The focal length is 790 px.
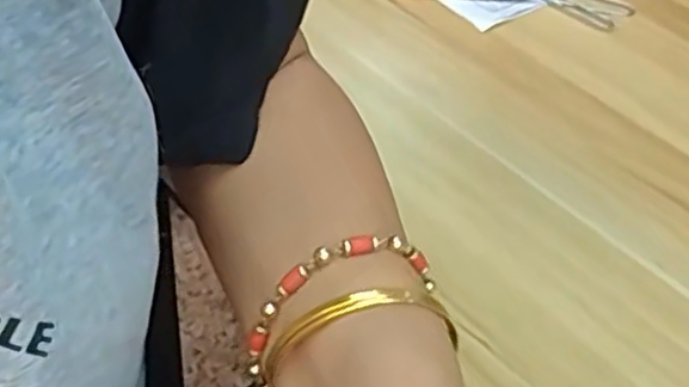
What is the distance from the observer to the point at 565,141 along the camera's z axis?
448 millimetres

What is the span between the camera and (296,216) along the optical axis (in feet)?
0.950

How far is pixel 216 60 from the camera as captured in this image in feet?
0.917

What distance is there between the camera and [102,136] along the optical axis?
0.217 meters

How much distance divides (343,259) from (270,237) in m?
0.041

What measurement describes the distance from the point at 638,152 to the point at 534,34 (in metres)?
0.116

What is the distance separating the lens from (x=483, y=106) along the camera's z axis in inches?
18.06

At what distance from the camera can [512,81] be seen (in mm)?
477

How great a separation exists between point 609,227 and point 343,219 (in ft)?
0.576

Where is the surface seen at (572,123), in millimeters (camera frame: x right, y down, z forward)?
(134, -41, 459)

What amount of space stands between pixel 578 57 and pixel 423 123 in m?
0.128

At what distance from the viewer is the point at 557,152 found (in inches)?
17.30

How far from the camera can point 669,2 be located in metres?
0.553

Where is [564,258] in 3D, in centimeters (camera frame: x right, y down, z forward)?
(10.6, 3.1, 38.3)

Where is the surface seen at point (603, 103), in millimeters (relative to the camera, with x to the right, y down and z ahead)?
(156, -55, 472)

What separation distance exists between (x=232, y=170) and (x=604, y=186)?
217 millimetres

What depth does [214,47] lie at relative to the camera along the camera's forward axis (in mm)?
275
